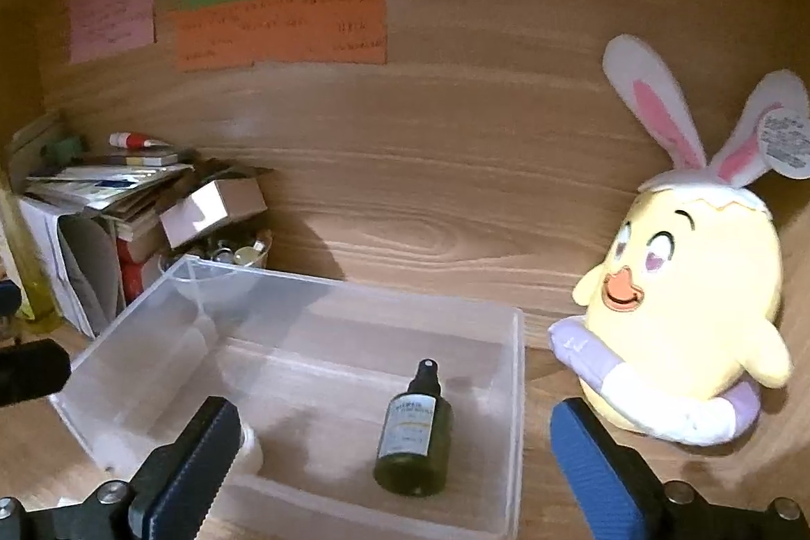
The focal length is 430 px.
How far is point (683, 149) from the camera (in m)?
0.239
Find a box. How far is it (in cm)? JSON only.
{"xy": [220, 203], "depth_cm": 33.2}
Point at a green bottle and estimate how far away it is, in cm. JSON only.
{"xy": [413, 454], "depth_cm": 21.7}
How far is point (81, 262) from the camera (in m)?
0.303
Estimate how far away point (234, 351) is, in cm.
34.2
